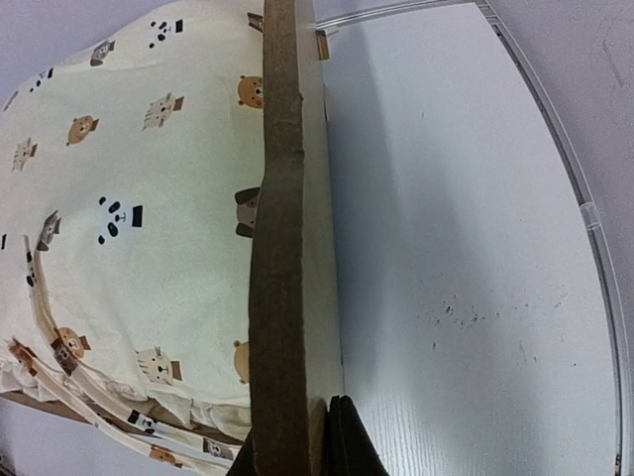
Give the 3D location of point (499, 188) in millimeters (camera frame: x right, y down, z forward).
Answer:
(183, -48, 293)

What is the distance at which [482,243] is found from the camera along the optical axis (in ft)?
0.932

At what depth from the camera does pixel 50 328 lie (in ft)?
0.680

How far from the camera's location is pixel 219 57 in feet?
0.709

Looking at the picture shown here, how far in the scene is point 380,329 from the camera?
29.0cm

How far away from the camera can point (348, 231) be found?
32.7cm

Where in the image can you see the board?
(282, 247)

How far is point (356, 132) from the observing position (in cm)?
35.9

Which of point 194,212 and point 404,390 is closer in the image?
point 194,212

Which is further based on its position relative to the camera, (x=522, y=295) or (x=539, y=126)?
(x=539, y=126)

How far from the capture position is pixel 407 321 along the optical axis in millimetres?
285

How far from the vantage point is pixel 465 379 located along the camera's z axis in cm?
25.4

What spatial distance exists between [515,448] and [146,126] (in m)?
0.394

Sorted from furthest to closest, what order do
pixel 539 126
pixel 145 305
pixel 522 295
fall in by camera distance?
pixel 539 126
pixel 522 295
pixel 145 305

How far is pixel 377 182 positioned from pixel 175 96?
0.207 m

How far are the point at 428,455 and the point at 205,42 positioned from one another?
15.10 inches

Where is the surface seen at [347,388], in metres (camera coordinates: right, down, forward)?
(0.033, 0.133, 0.283)

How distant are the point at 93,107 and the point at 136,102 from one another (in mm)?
49
